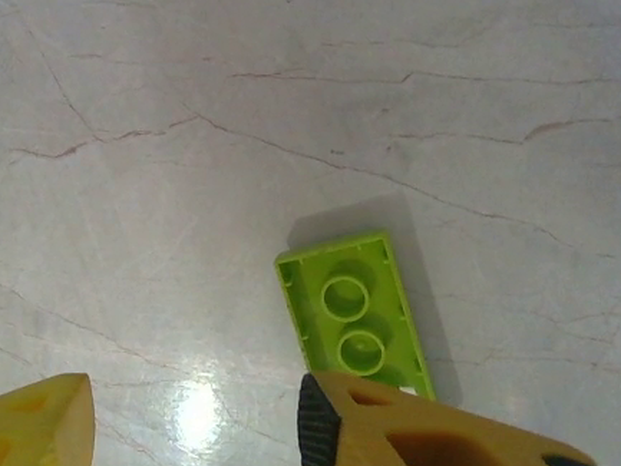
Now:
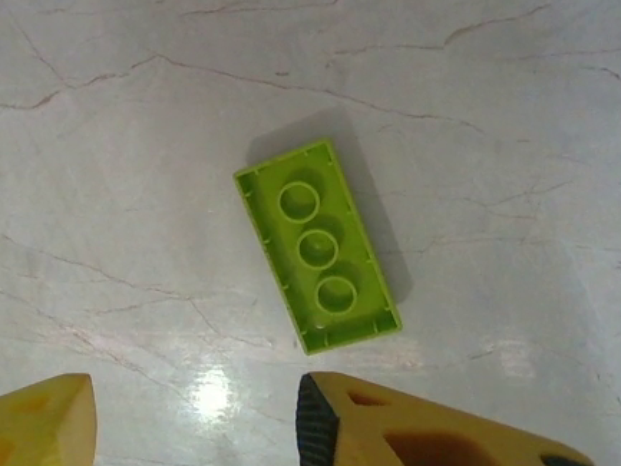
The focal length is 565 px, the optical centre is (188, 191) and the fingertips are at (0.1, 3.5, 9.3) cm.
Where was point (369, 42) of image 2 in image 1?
[439, 128]
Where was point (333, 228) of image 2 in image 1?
[381, 331]
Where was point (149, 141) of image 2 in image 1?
[181, 207]
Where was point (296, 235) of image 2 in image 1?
[338, 334]
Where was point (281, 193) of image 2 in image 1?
[326, 286]
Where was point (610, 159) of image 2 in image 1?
out of view
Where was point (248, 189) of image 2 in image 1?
[289, 279]
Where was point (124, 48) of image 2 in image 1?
[163, 104]
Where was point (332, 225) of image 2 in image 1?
[380, 328]
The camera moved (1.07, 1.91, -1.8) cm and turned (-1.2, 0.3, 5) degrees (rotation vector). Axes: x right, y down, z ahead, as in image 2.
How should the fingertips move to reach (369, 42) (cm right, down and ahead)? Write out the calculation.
Match in image 1: (439, 128)
Lens distortion: small
With the camera's turn undone = (439, 128) rotated by (1.2, -0.3, -5) degrees = (429, 95)
Parallax in x = 429 - 369 = 60 px
Pixels from centre = 429 - 188 = 241 px
Depth = (focal length × move right - pixels from centre × move ahead) / parallax = (565 × 1.07 - 241 × (-1.8)) / 60 = (604.55 - (-433.8)) / 60 = 1038.35 / 60 = 17.3 cm
Right of the camera = (x - centre x) × depth / focal length = (369 - 188) × 17.3 / 565 = 5.5 cm
Down from the camera = (y - centre y) × depth / focal length = (42 - 191) × 17.3 / 565 = -4.6 cm
From the fingertips = (right, down, depth) - fingertips = (5.5, -4.6, 17.3) - (0.1, 3.5, 9.3) = (5.4, -8.1, 8.0) cm
Would closing now pinch that exact spot? no
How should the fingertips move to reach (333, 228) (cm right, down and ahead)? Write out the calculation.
Match in image 1: (381, 331)
Lens distortion: small
With the camera's turn undone = (381, 331) rotated by (1.2, -0.3, -5) degrees = (388, 301)
Parallax in y = 301 - 228 = 73 px
Pixels from centre = 301 - 191 = 110 px
Depth = (focal length × move down - pixels from centre × move ahead) / parallax = (565 × 1.91 - 110 × (-1.8)) / 73 = (1079.15 - (-198)) / 73 = 1277.15 / 73 = 17.5 cm
Right of the camera = (x - centre x) × depth / focal length = (333 - 188) × 17.5 / 565 = 4.5 cm
Down from the camera = (y - centre y) × depth / focal length = (228 - 191) × 17.5 / 565 = 1.1 cm
From the fingertips = (right, down, depth) - fingertips = (4.5, 1.1, 17.5) - (0.1, 3.5, 9.3) = (4.4, -2.4, 8.2) cm
Would closing now pinch that exact spot? no
